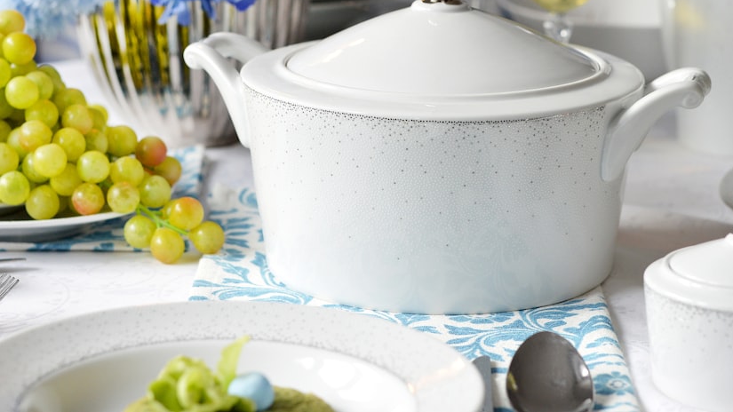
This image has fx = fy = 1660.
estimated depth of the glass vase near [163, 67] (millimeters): 1282
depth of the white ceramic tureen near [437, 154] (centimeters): 95.5
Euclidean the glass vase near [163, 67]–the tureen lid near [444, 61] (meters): 0.368
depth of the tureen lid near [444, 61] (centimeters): 98.5
